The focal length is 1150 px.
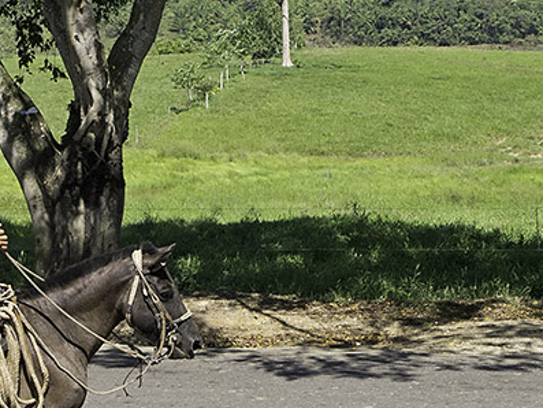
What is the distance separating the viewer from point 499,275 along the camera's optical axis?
15974mm

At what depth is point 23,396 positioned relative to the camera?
5964mm

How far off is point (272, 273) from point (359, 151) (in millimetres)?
38438

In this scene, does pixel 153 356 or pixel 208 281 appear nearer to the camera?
pixel 153 356

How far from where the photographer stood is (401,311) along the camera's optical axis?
1380cm

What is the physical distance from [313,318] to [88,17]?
4.44 metres

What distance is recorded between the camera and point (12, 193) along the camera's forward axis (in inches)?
1283

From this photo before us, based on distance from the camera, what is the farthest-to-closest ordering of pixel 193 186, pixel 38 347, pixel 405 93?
pixel 405 93, pixel 193 186, pixel 38 347

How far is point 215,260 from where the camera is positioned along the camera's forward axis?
18030 millimetres

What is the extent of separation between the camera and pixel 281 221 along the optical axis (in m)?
24.1

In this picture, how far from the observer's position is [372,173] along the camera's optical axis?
39886 mm

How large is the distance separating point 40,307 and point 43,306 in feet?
0.05

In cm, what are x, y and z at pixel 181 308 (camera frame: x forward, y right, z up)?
(632, -50, -58)

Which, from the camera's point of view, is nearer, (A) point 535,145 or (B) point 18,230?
(B) point 18,230

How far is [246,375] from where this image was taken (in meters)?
10.4

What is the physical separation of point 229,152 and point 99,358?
128 ft

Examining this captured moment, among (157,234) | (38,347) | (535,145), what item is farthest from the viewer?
(535,145)

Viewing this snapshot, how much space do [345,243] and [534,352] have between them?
855cm

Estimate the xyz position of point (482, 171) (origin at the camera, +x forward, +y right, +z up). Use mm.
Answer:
(40259, 7360, 1112)

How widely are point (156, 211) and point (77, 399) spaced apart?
2163 cm

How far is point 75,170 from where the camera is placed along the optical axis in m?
13.5

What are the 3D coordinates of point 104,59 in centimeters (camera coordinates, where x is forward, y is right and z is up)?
(1387, -201, 174)

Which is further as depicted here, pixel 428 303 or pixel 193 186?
pixel 193 186
